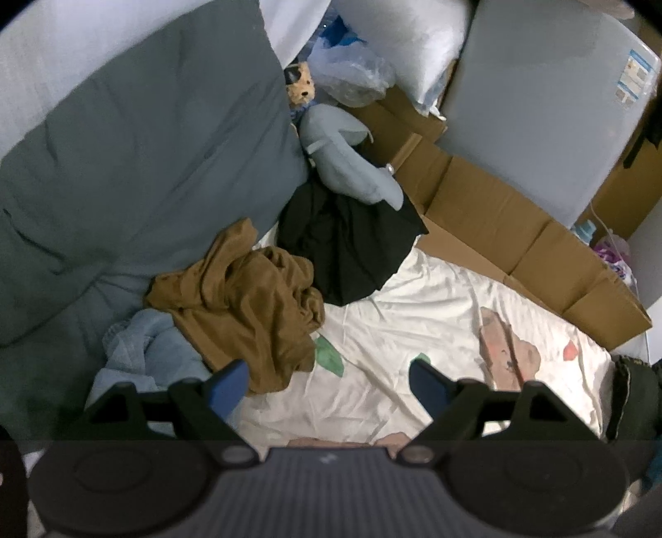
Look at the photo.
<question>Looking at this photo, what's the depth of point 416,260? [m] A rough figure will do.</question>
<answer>About 0.66 m from the camera.</answer>
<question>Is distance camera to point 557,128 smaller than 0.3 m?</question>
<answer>no</answer>
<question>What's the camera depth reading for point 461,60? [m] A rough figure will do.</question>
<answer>The depth is 0.50 m.</answer>
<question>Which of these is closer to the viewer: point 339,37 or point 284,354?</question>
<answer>Point 284,354, by the look of it.</answer>
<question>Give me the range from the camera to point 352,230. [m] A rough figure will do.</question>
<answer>0.57 m or so.</answer>
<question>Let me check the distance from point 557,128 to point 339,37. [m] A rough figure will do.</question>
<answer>The distance is about 0.58 m.</answer>
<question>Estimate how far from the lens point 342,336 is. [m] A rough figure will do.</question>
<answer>Somewhere near 0.53 m.</answer>
